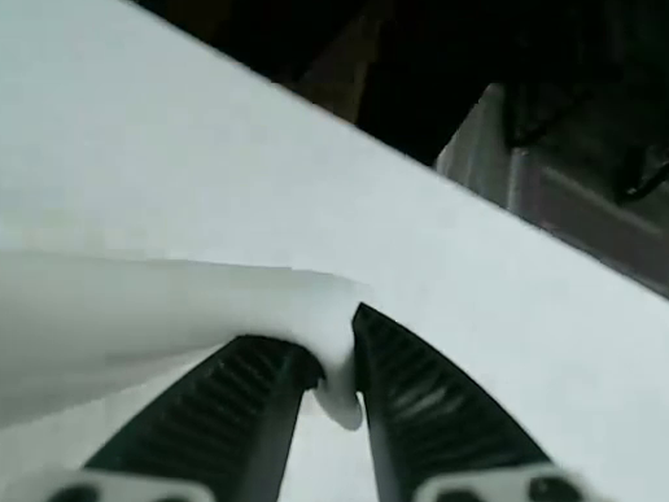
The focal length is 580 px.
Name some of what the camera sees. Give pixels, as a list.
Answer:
- white shirt [109,308]

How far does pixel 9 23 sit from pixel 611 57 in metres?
1.478

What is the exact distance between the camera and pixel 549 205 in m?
1.745

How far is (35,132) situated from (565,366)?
1.410ft

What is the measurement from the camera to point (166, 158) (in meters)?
0.435

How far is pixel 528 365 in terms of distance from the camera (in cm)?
45.5

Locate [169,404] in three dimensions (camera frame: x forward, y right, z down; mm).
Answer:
(100, -27, 25)

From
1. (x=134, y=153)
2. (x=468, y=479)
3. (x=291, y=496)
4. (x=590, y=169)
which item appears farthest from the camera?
(x=590, y=169)

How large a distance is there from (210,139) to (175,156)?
1.31 inches

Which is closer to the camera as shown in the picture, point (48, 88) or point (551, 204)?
point (48, 88)

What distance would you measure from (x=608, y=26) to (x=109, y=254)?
5.058ft

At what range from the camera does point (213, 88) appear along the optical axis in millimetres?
486

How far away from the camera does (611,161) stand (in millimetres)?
1909

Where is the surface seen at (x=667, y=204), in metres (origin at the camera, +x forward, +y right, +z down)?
(1.947, 1.139, -0.159)

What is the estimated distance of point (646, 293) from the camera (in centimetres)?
54.0

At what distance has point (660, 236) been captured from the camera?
6.054 feet

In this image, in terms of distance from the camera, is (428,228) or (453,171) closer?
(428,228)

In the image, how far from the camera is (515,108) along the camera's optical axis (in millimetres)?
1899
